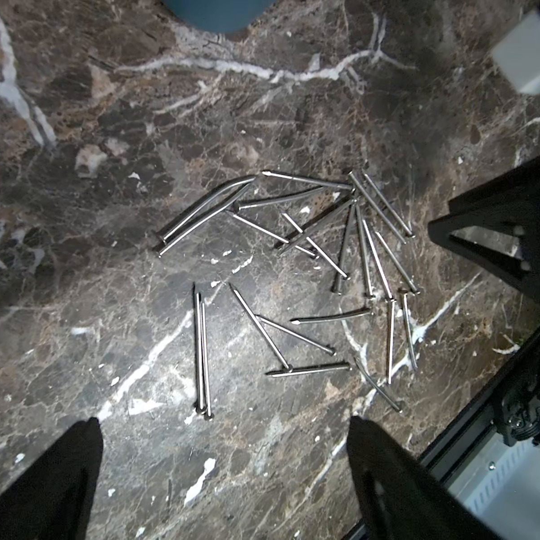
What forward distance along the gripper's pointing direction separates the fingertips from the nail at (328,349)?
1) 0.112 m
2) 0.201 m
1)
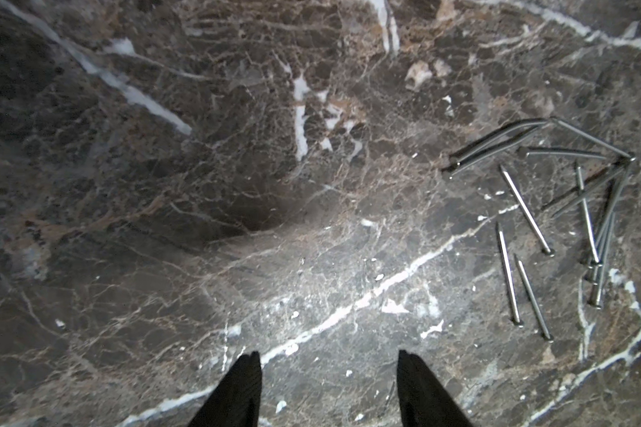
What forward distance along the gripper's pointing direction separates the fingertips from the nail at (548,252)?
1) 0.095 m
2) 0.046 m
1)
